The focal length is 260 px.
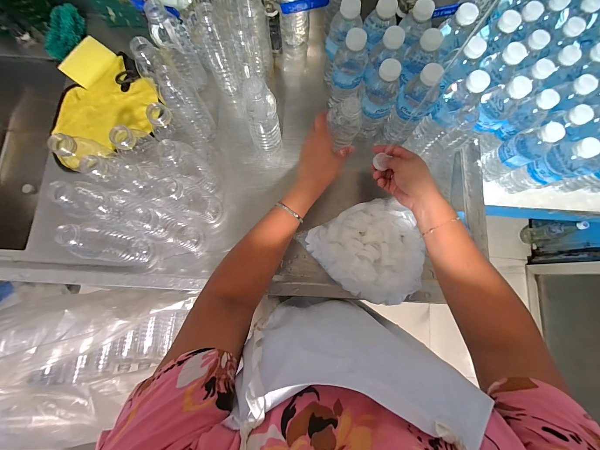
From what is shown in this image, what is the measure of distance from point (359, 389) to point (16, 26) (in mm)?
950

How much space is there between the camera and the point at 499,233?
146.7 cm

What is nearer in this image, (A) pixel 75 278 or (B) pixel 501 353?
(B) pixel 501 353

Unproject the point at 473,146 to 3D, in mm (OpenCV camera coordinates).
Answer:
(367, -166, 556)

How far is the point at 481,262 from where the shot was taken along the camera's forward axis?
1.147 ft

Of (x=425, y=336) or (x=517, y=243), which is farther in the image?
(x=517, y=243)

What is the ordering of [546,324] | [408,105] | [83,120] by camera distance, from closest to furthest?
[408,105], [83,120], [546,324]

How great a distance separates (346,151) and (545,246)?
4.851 feet

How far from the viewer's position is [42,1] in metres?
0.559

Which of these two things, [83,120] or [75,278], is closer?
[75,278]

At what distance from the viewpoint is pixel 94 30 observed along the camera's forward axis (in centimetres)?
64.4

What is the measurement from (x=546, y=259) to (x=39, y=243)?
1.919 meters

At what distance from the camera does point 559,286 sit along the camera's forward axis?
136.0cm

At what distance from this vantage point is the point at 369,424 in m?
0.200

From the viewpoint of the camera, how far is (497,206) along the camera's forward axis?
0.616m

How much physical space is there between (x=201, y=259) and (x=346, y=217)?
300mm

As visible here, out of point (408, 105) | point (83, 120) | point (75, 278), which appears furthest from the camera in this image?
point (83, 120)

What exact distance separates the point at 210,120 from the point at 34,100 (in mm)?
825

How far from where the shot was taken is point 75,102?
564 mm

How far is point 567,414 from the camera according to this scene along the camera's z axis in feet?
0.761

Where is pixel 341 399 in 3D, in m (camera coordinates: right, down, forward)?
(0.034, 0.143, 0.217)

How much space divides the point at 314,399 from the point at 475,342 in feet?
0.827

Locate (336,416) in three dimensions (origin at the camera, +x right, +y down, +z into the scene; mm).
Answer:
(28, 145, 201)
